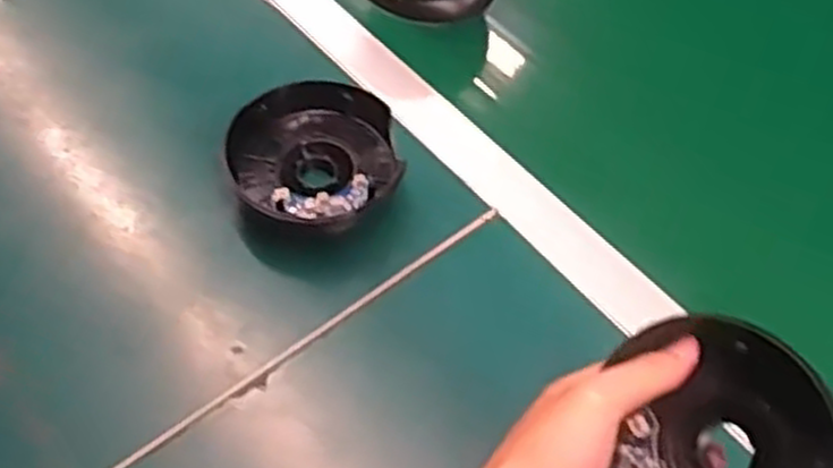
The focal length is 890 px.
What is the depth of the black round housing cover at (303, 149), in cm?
61.0
